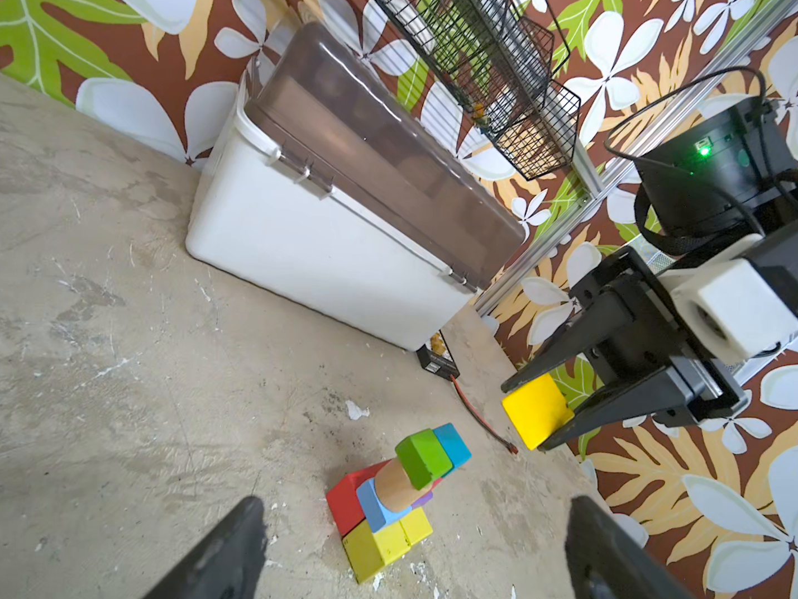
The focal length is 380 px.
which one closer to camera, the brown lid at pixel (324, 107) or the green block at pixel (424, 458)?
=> green block
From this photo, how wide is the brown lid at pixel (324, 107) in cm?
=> 8.6
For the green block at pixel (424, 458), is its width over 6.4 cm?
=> No
